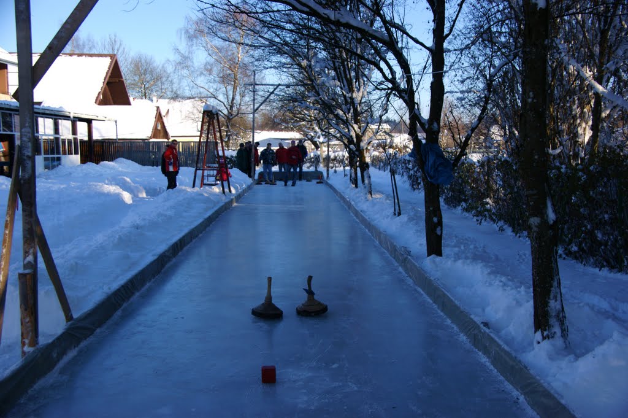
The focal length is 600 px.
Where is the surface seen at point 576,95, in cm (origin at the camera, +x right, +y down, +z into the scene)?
(484, -209, 1112)

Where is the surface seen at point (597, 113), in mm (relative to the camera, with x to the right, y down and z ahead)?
(5206, -1745, 11062)

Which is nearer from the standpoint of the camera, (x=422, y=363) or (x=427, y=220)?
(x=422, y=363)

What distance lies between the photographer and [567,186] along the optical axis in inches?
309

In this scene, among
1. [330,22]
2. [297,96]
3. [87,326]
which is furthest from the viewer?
[297,96]

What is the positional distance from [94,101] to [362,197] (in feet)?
82.6

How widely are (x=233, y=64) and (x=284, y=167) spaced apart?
29.4 metres

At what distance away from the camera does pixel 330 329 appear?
568 centimetres

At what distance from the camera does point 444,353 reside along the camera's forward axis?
5055mm

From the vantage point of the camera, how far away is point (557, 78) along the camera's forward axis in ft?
38.3

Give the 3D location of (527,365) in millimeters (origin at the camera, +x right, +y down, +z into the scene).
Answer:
(1461, 1072, 4133)

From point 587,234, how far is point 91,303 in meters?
5.95

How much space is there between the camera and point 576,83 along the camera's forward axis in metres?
11.3

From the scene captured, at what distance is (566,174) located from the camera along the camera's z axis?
8.02 meters

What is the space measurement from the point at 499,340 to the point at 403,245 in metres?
4.90

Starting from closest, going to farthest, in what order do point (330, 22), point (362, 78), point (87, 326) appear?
point (87, 326)
point (330, 22)
point (362, 78)

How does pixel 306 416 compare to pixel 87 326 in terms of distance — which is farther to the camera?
pixel 87 326

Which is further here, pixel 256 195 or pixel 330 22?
pixel 256 195

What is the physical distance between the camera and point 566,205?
8.09 m

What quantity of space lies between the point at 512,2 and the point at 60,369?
7074 mm

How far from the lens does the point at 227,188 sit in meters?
21.3

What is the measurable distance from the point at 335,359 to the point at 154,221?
7.15 meters

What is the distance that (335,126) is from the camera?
62.8ft
